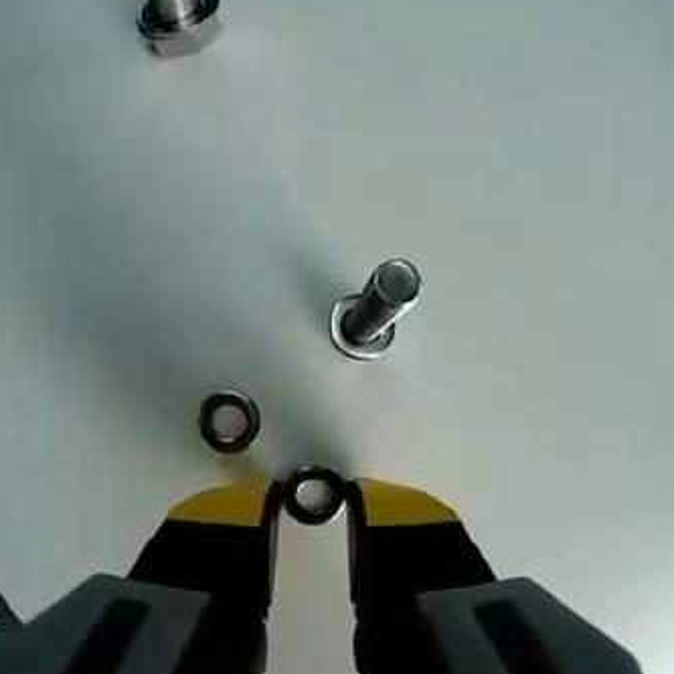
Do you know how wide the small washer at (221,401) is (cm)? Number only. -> 1.9
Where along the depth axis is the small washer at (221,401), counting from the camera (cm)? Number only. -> 12.9
